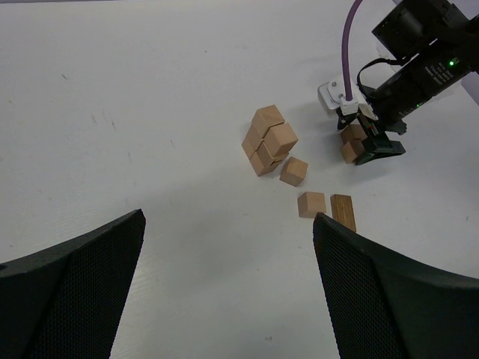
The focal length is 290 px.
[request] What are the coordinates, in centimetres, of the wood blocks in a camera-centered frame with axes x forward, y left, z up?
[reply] (43.9, -8.3, 1.5)
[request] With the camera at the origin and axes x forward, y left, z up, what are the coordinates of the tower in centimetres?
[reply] (40.4, -3.8, 5.6)
